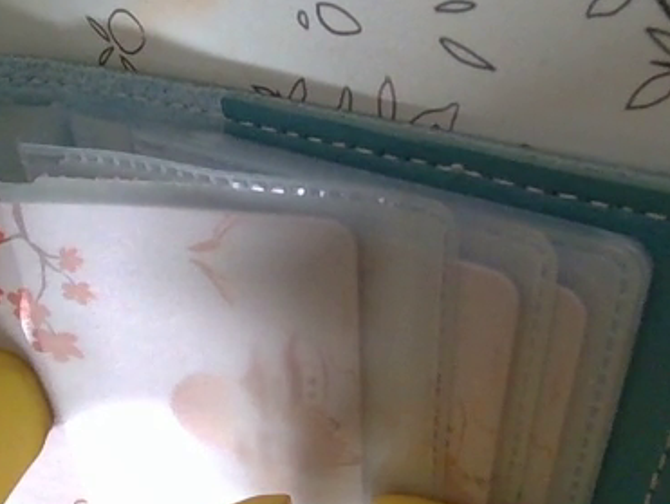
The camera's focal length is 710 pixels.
* **the point at (360,172) depth:** 75 millimetres.
* **range the point at (549,331) to the point at (439,336):** 12 millimetres.
* **measured distance the point at (546,239) to the point at (279,118):** 32 millimetres.
